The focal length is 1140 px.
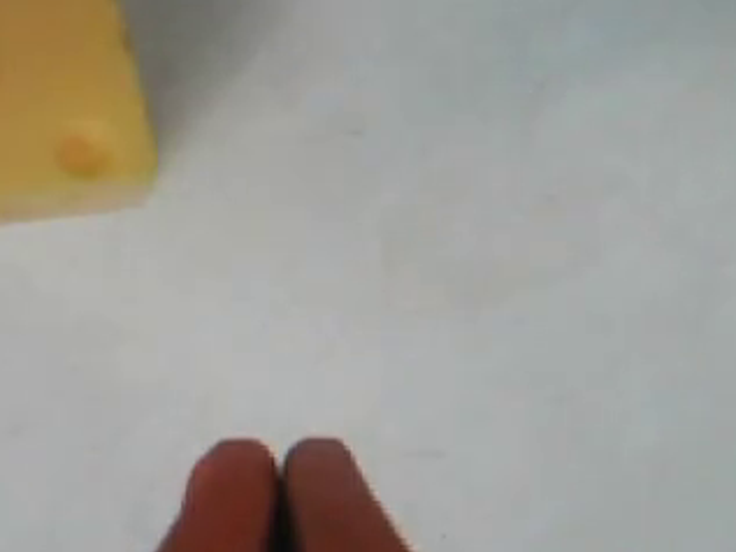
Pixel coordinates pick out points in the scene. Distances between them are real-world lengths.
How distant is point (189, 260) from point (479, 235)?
0.05 metres

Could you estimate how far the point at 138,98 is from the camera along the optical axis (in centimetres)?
13.4

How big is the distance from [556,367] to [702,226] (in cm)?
3.7

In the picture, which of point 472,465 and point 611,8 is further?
point 472,465

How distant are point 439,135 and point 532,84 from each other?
0.71 inches

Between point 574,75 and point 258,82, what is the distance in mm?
55

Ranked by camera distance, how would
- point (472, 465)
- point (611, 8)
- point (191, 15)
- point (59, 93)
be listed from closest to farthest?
point (59, 93) → point (191, 15) → point (611, 8) → point (472, 465)

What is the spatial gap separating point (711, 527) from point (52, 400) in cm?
13.7

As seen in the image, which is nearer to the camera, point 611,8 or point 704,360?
point 611,8

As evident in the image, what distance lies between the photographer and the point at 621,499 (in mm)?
233

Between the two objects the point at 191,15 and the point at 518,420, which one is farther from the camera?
the point at 518,420

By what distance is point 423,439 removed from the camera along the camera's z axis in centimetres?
21.4

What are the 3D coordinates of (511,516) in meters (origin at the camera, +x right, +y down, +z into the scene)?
(0.027, 0.046, 0.227)

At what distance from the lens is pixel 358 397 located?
0.676 ft

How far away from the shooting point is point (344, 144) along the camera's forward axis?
0.617ft

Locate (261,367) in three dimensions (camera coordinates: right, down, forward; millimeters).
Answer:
(-18, 16, 198)

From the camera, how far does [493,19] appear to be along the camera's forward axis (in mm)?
189

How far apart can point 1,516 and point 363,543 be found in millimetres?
117

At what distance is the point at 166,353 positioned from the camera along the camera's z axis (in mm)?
191

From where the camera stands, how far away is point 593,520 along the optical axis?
23.3 centimetres

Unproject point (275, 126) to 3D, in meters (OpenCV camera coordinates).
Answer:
(-0.015, -0.024, 0.183)

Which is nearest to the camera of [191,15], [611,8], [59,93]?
[59,93]

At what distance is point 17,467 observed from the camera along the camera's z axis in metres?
0.19
